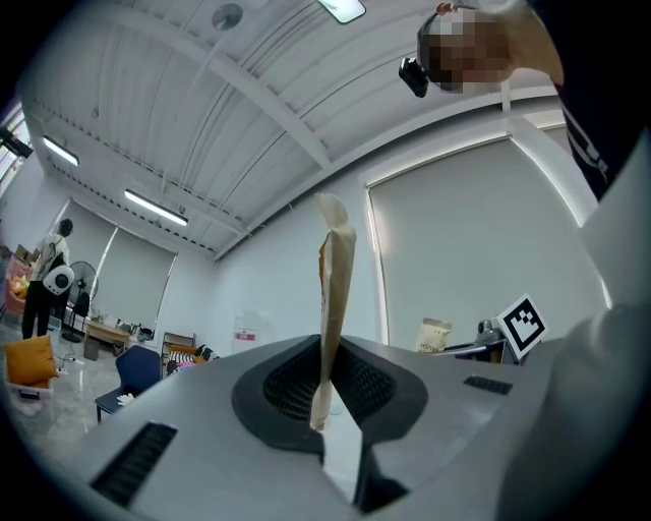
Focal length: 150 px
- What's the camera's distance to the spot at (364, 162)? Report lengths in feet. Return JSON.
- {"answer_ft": 4.9}
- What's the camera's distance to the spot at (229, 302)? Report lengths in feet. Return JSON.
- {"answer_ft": 7.6}
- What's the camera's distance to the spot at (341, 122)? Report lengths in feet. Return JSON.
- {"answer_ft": 4.1}
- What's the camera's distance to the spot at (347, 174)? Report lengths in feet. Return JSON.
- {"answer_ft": 5.2}
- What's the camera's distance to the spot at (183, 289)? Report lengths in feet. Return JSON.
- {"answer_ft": 10.0}
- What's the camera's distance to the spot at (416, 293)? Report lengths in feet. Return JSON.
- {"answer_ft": 3.0}
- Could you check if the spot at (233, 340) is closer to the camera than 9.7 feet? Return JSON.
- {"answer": true}
